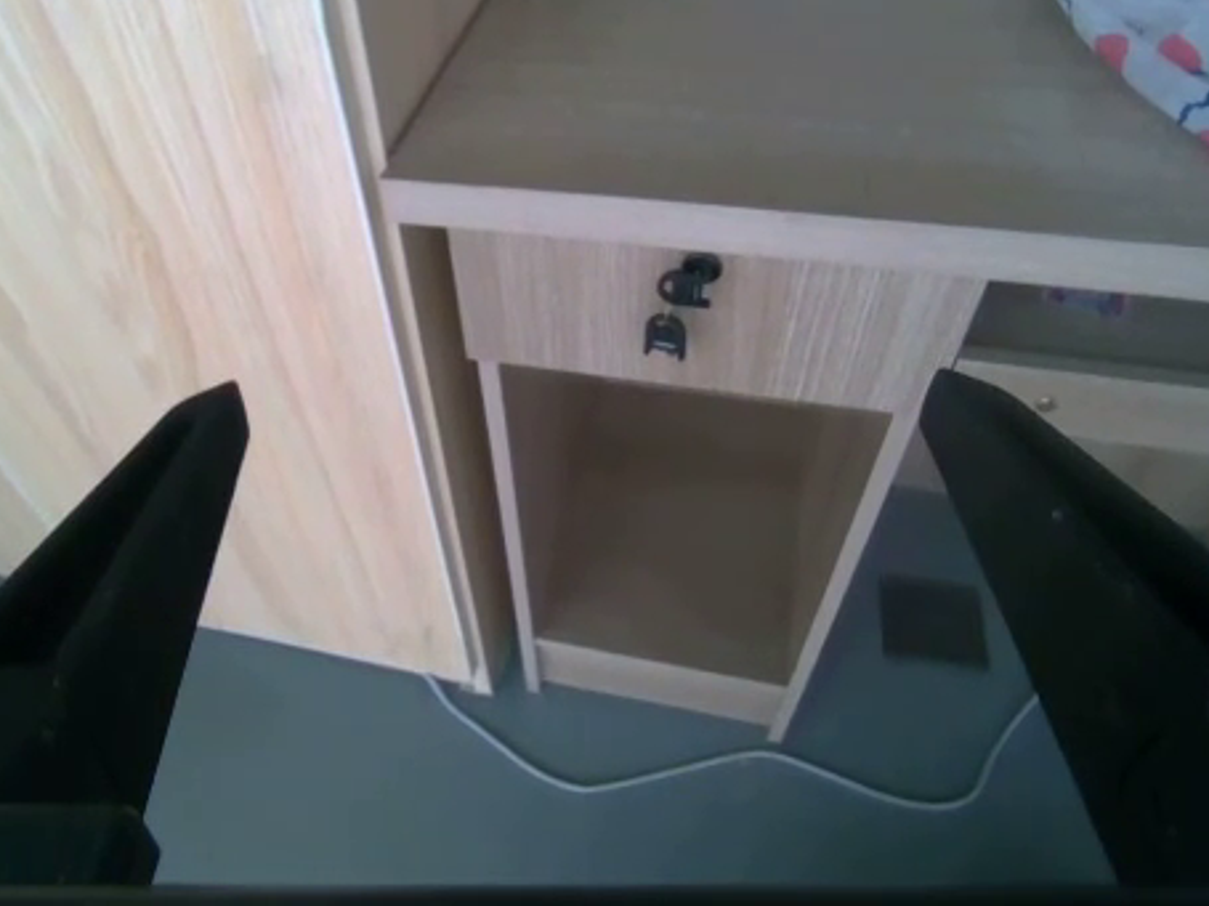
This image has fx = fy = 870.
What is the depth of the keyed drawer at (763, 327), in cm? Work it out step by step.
Actual size ≈ 27.6 cm
Opposite edges: (457, 295), (956, 348)
Size in the image = √((956 - 457)² + (348 - 295)²) = 502 px
Depth = focal length · actual size / size in the image = 870 · 27.6 / 502 = 47.8 cm
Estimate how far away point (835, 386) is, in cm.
50.3
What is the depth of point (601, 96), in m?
0.489
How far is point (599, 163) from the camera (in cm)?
45.0
